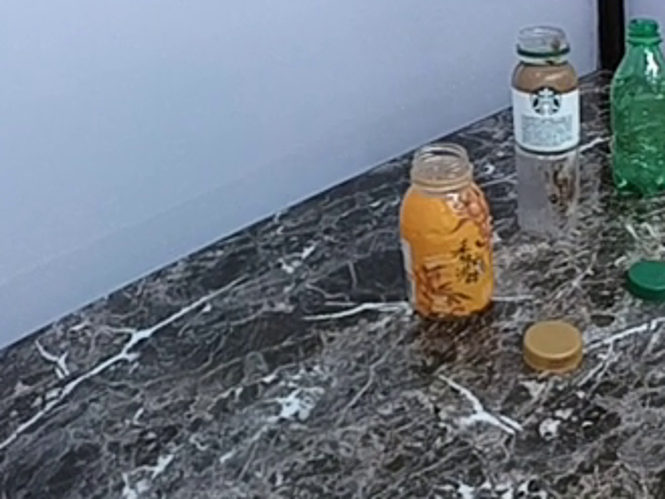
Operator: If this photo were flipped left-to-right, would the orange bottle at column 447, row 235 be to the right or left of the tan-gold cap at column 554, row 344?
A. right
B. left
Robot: A
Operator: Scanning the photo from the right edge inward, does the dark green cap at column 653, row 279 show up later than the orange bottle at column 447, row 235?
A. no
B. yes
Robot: A
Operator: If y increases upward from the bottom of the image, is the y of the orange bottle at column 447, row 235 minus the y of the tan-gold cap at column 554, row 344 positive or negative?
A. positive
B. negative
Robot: A
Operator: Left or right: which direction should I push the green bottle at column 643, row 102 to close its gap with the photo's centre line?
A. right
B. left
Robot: B
